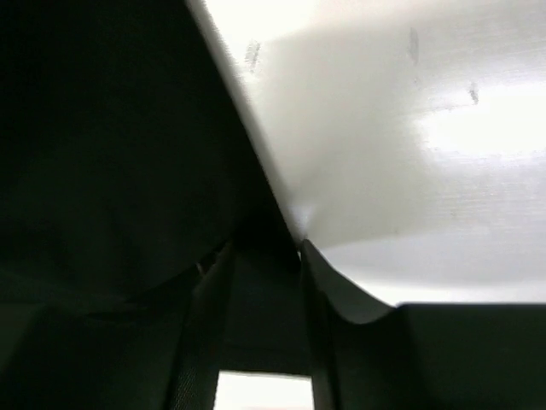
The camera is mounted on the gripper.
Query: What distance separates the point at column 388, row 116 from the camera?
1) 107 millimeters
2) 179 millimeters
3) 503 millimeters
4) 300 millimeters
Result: 1
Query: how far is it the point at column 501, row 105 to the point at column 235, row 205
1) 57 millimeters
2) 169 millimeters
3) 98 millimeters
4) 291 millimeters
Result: 3
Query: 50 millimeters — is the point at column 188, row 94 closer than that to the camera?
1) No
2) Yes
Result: 1
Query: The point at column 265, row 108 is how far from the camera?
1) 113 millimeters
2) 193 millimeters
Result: 1
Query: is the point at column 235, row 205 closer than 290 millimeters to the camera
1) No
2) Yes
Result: 2
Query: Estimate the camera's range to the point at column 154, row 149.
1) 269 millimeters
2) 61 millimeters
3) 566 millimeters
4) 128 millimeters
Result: 4
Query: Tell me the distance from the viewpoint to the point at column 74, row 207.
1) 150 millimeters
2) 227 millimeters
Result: 1
